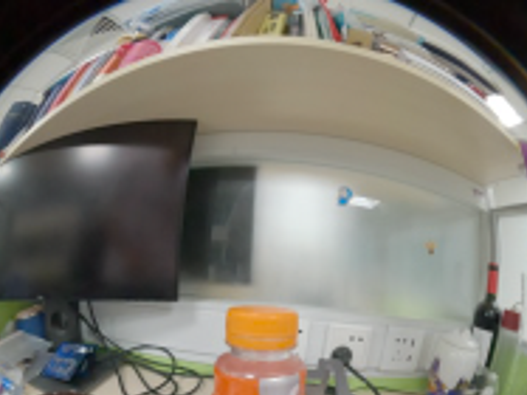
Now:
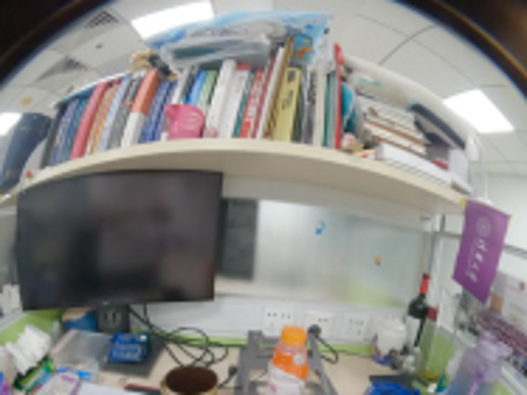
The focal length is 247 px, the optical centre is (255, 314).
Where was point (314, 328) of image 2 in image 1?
[341, 352]
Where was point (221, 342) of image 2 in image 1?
[196, 370]
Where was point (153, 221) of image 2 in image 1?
[101, 185]
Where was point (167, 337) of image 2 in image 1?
[123, 356]
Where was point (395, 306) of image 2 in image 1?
[457, 319]
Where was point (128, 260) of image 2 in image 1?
[67, 239]
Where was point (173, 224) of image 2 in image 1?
[124, 186]
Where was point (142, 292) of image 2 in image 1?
[81, 283]
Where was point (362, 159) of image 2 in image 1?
[376, 55]
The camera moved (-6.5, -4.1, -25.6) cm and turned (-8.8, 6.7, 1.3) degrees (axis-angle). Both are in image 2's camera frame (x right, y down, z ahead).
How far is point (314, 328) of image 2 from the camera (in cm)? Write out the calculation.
Same point in image 1: (341, 352)
Lens distortion: small
Corrected for the turn = (341, 352) rotated by (8.8, -6.7, -1.3) degrees = (309, 312)
Shift in y = 312 − 328 = -16 px
Pixels from centre = 312 − 314 = -2 px
Depth = (focal length × move down − pixels from centre × move ahead) / shift = (247 × (-4.1) − (-2) × (-25.6)) / (-16) = (-1012.7 − 51.2) / (-16) = -1063.9 / (-16) = 66.5 cm
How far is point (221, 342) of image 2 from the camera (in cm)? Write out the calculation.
Same point in image 1: (196, 370)
Lens distortion: small
Corrected for the turn = (196, 370) rotated by (8.8, -6.7, -1.3) degrees = (167, 334)
Shift in x = 167 − 221 = -54 px
Pixels from centre = 167 − 255 = -88 px
Depth = (focal length × move right − pixels from centre × move ahead) / shift = (247 × (-6.5) − (-88) × (-25.6)) / (-54) = (-1605.5 − 2252.8) / (-54) = -3858.3 / (-54) = 71.5 cm
